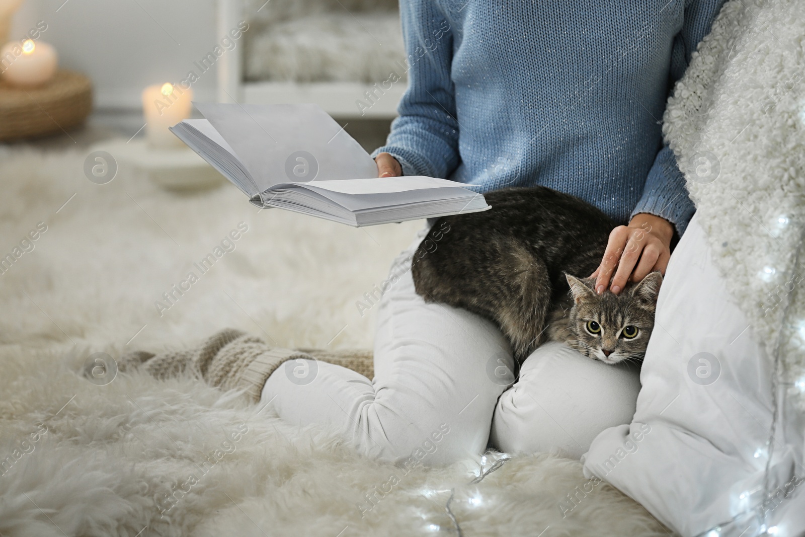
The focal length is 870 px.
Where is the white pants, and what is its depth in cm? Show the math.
Position in the image: (453, 388)
Endpoints: (269, 378), (636, 398)
Span in pixels = √((636 − 269)² + (398 − 378)²) = 368 px
Physical span ≈ 38.0 cm
Distance = focal length × physical span ÷ span in pixels = 870 × 38.0 ÷ 368 = 89.8 cm
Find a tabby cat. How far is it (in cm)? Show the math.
Position in the image: (537, 274)
Endpoints: (430, 230), (653, 322)
Span in pixels = √((653 − 430)² + (322 − 230)²) = 241 px
Physical span ≈ 25.3 cm
Distance = focal length × physical span ÷ span in pixels = 870 × 25.3 ÷ 241 = 91.3 cm
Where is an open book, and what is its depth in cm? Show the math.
Position in the image: (314, 165)
Endpoints: (176, 124), (485, 209)
Span in pixels = √((485 − 176)² + (209 − 124)²) = 320 px
Physical span ≈ 30.8 cm
Distance = focal length × physical span ÷ span in pixels = 870 × 30.8 ÷ 320 = 83.7 cm
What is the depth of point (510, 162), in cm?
99.6
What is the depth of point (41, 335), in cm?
115.3
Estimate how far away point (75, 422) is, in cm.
89.9
